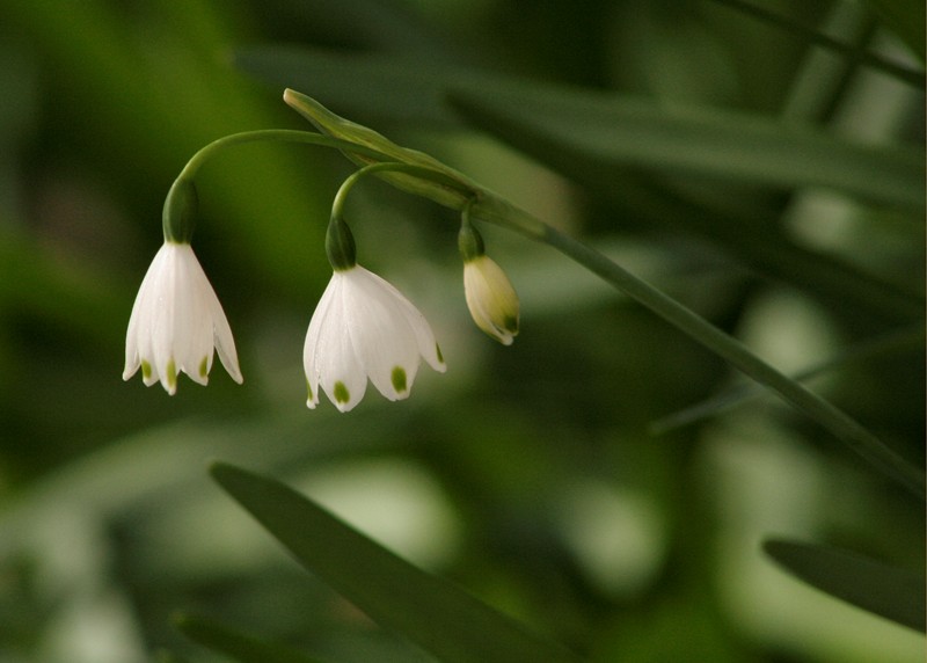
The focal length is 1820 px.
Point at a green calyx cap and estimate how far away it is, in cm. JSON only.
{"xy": [180, 211], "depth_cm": 22.2}
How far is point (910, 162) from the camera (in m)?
0.285
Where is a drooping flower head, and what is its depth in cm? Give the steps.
Location: (176, 310)
Edge pixels: (172, 393), (179, 180)
Size in the image = √((179 - 172)² + (393 - 180)²) = 213 px
Physical size ≈ 2.6 cm
Depth = focal length · physical size / size in the image = 1820 · 2.6 / 213 = 22.2 cm
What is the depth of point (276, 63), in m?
0.310
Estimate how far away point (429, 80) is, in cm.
31.1
